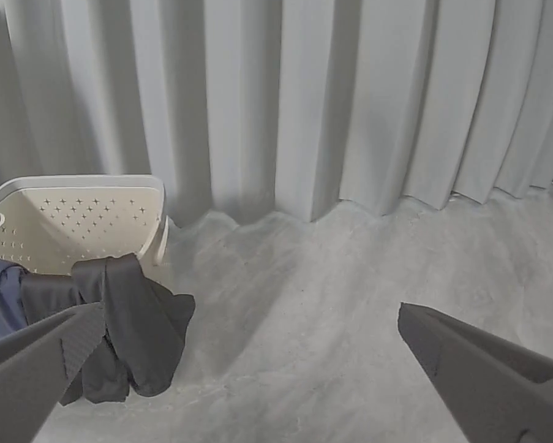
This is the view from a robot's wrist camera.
<question>Give me the depth of the surface at <119, 269>. (in m)</question>
<answer>The depth of the surface at <119, 269> is 0.399 m.</answer>
<question>Find the depth of the surface at <341, 362>. (in m)</question>
<answer>Seen from the camera, the surface at <341, 362> lies at a depth of 0.691 m.</answer>
<question>Can you tell how far the surface at <250, 175> is from the camera? (in m)</question>
<answer>The surface at <250, 175> sits 0.915 m from the camera.</answer>
